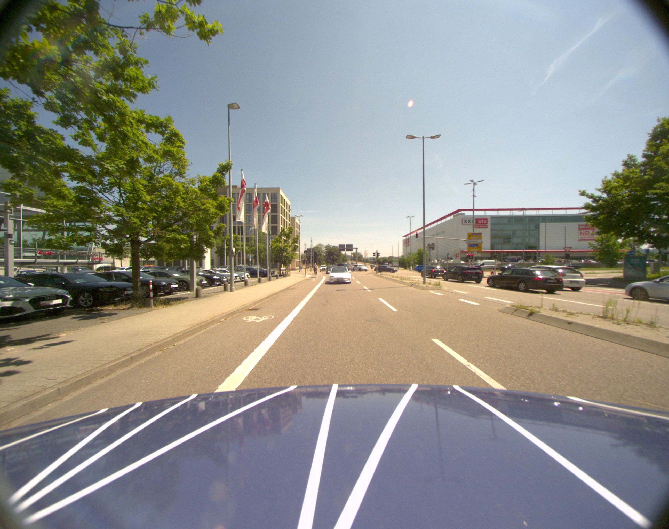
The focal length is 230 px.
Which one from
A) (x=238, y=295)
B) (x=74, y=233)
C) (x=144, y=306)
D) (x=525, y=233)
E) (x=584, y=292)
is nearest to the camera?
(x=74, y=233)

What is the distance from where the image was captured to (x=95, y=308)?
9073 millimetres

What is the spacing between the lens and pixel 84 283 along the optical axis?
9.64 meters

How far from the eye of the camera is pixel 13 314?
6382mm

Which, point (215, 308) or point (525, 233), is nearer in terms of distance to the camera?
point (215, 308)

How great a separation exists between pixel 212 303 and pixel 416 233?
30.4 metres

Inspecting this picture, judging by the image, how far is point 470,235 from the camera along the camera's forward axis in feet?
113

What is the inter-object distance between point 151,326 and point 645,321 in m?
14.0

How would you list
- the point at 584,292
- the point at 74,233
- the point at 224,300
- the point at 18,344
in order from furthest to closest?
the point at 584,292, the point at 224,300, the point at 74,233, the point at 18,344

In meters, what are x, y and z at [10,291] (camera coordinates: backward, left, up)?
(-7.16, 9.92, -0.74)

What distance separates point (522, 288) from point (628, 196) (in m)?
21.9

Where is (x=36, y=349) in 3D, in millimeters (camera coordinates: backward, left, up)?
(-4567, 5822, -1590)

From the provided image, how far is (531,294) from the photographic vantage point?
43.5 feet

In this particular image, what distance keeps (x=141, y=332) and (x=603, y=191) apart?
3850cm

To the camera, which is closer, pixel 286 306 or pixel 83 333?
pixel 83 333

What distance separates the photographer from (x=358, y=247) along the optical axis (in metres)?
60.0

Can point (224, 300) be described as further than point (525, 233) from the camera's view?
No

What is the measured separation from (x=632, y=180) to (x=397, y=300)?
27.1m

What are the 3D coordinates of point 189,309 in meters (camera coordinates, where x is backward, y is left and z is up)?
(-8.65, 5.39, -1.54)

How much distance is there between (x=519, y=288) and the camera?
46.0 ft

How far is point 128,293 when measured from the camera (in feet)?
32.7

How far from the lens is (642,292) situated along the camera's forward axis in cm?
1101

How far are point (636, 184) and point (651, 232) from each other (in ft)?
20.7
